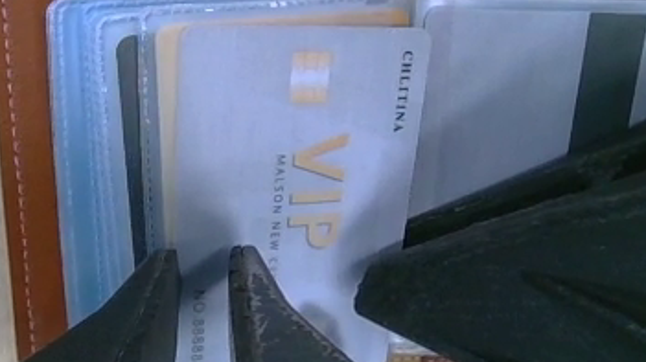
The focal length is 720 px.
If arms enter from the left and right edges of the photo and the nearer arm always does the grasp, should the right arm take the open brown leather card holder located at (x=23, y=157)? no
To get the open brown leather card holder located at (x=23, y=157) centred in the shot as soon as possible, should the camera turn right or left? left
